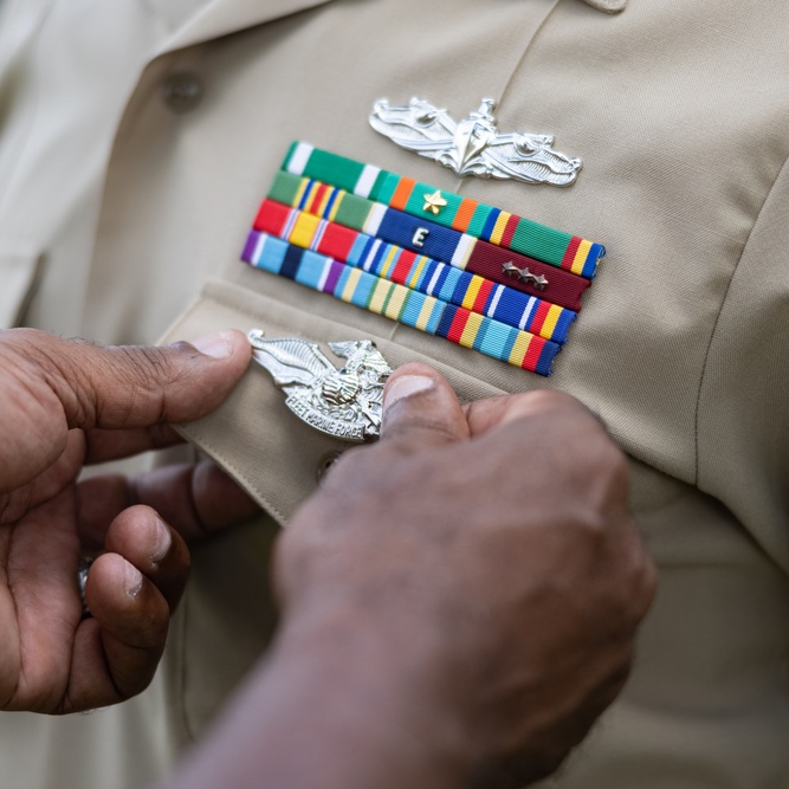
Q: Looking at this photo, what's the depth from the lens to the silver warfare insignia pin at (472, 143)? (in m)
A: Roughly 0.497 meters.
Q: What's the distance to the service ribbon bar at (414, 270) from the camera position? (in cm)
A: The depth is 50.5 centimeters.
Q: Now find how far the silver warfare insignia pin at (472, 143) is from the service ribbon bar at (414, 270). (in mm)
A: About 44 millimeters, straight-line.
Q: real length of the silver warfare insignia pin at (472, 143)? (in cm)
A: I make the silver warfare insignia pin at (472, 143) about 6.7 centimeters.
